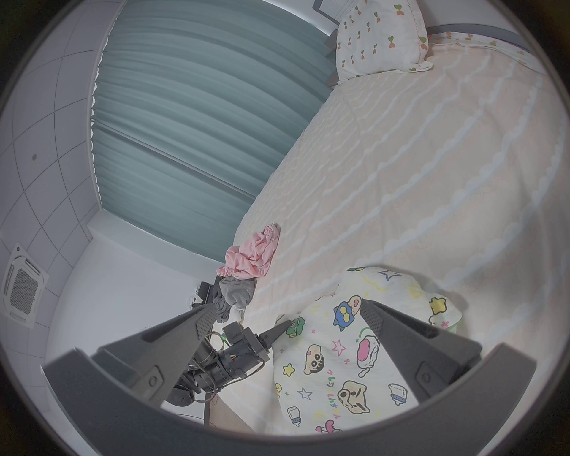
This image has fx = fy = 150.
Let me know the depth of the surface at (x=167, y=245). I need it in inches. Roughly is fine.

89

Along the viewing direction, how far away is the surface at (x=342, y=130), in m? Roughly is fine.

0.46

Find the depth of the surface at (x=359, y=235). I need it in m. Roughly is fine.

0.26

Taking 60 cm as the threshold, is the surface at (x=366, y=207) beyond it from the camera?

Nope

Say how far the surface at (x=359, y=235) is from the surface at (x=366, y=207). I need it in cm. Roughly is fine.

6

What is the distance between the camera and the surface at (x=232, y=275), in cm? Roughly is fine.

66

